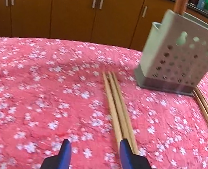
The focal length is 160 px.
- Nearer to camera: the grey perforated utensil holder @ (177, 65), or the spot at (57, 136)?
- The spot at (57, 136).
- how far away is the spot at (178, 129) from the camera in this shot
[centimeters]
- 22.5 centimeters.
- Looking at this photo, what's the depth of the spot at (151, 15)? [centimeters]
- 133.3 centimeters.
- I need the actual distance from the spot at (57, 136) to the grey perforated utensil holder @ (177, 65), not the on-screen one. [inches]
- 8.7 inches.
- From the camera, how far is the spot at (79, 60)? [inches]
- 11.8 inches.
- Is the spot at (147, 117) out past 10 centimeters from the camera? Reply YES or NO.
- YES.
